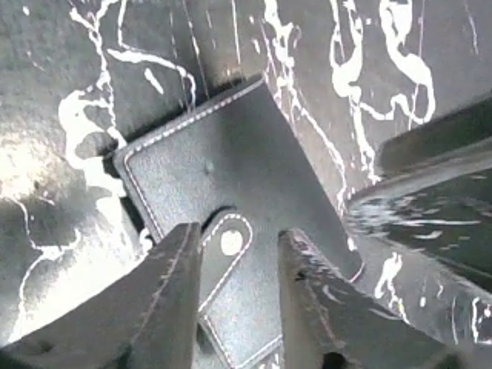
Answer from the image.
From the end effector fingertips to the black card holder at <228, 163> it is 10.3 cm.
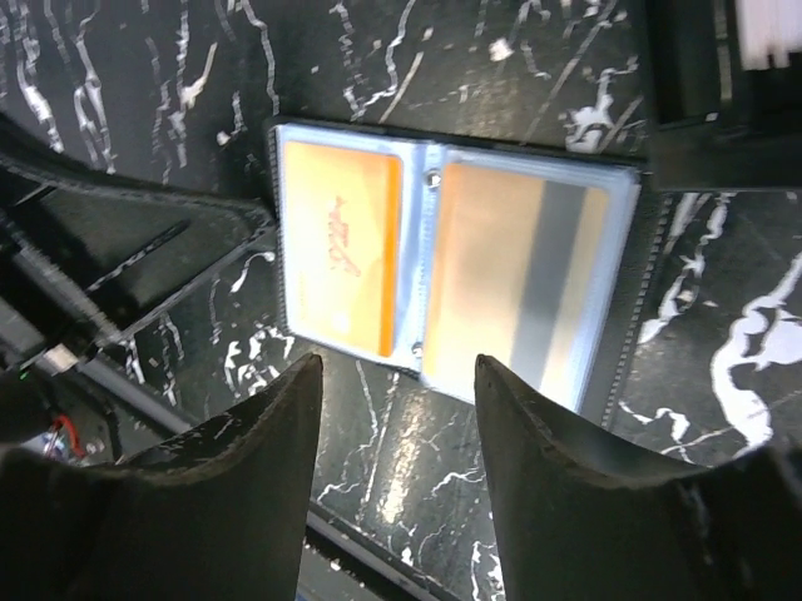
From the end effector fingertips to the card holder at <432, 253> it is 5.8 cm.
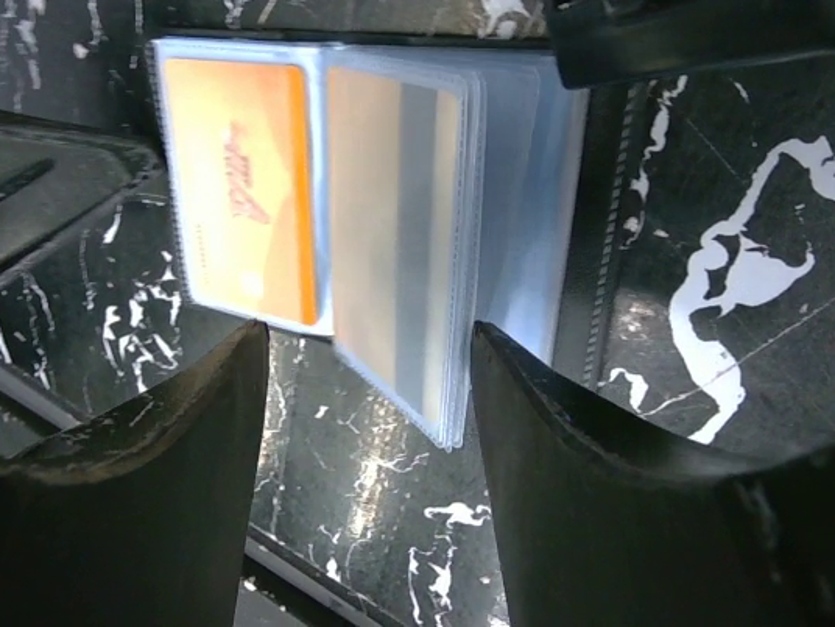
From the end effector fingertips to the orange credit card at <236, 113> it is 8.9 cm.
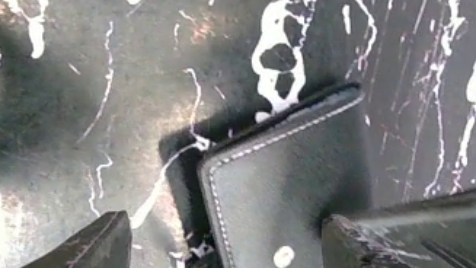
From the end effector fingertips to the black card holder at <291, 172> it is 7.0 cm.
